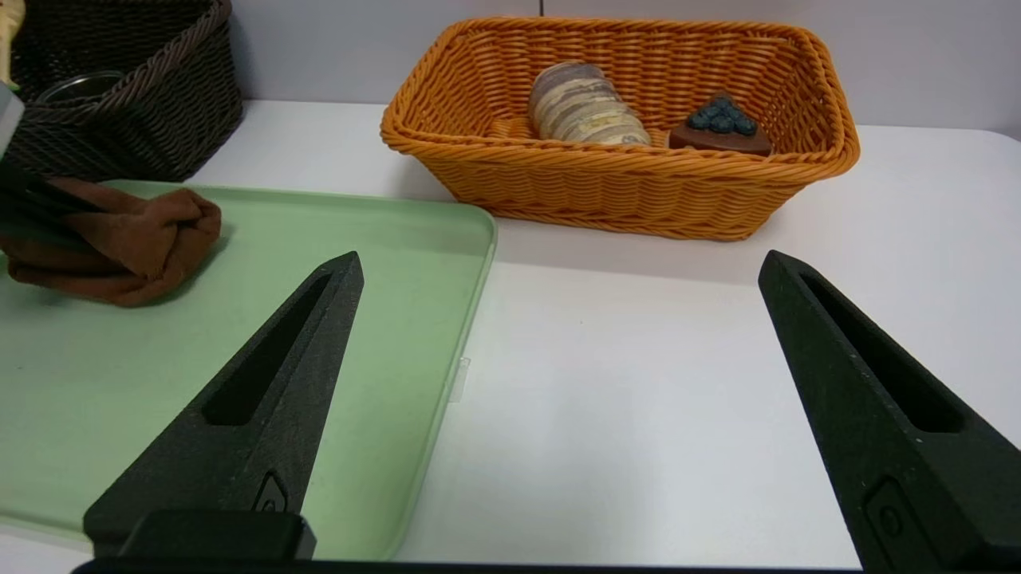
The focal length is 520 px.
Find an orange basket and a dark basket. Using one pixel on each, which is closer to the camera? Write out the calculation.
Orange basket: pixel (622, 184), depth ≈ 33.0 cm
Dark basket: pixel (183, 120), depth ≈ 45.6 cm
Compare the depths: 33.0 < 45.6
Answer: orange basket
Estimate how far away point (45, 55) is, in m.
0.546
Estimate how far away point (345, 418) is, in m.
0.297
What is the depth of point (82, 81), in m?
0.543
